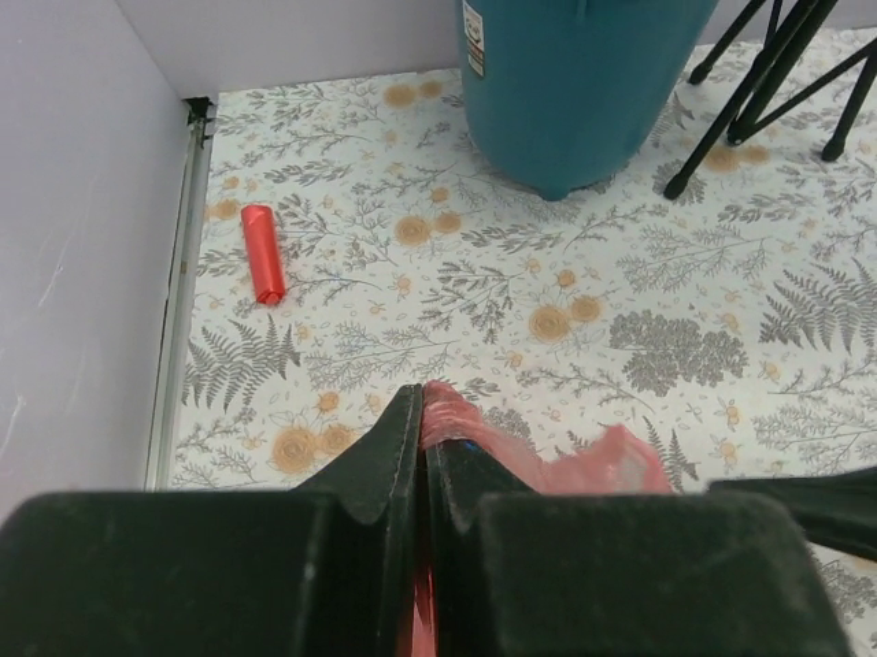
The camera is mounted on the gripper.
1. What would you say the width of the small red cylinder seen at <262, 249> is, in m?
0.035 metres
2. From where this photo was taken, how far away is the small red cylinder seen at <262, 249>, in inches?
22.7 inches
